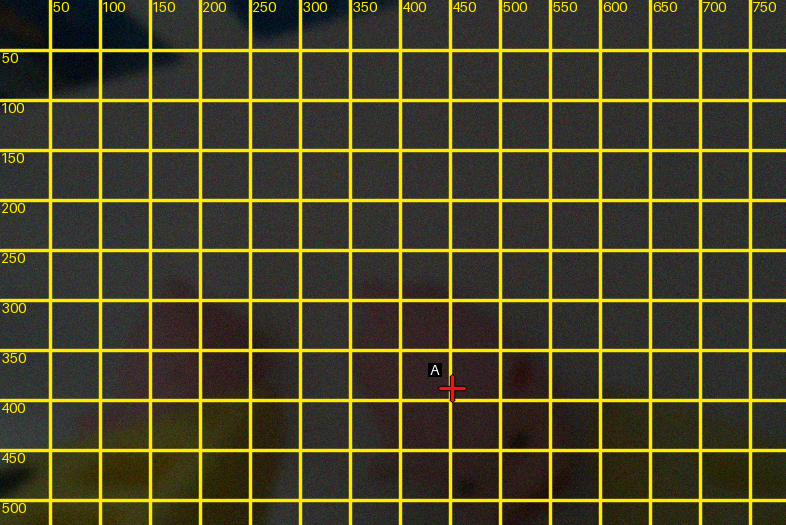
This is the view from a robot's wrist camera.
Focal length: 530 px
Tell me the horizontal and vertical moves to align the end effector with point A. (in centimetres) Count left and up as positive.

(-0.3, 0.9)

